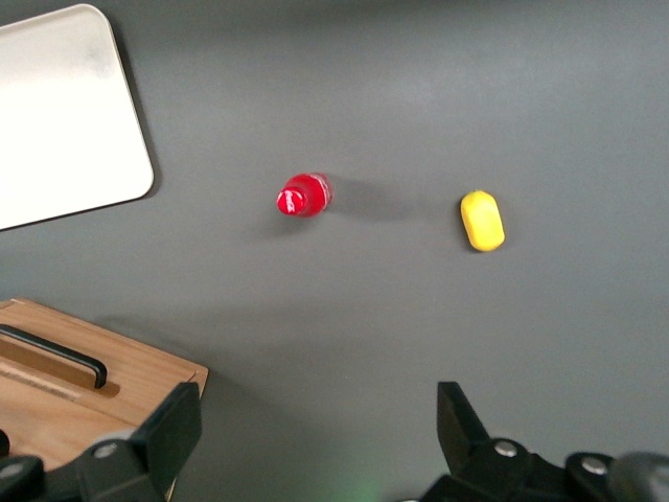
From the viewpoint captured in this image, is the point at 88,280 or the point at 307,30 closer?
the point at 307,30

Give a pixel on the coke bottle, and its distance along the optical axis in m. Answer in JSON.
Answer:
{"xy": [305, 196], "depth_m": 0.408}

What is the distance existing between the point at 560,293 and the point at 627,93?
27.5 centimetres

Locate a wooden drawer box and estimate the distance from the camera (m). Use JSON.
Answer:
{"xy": [72, 378], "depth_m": 0.511}

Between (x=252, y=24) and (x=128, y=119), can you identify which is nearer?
(x=252, y=24)

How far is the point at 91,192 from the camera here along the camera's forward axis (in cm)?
60.1

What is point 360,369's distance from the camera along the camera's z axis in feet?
2.037

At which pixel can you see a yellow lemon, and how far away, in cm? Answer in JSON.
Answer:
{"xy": [482, 221], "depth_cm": 51.6}

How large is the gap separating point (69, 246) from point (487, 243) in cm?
62.3

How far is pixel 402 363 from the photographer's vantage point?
2.010ft

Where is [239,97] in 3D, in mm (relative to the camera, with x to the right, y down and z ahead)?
(-139, -213, 557)

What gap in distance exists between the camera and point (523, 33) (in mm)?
510

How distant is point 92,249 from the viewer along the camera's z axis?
24.46 inches

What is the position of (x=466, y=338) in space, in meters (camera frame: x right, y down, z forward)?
(0.188, 0.129, 0.596)

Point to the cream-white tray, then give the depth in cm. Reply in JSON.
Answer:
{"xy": [66, 111], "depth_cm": 58.1}

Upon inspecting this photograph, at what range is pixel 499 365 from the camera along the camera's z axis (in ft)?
1.967

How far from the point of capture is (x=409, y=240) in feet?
1.884

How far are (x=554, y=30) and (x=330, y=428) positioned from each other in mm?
648

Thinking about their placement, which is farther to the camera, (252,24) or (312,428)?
(312,428)

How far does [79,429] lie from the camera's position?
1.471 ft

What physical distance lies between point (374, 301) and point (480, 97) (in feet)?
1.035
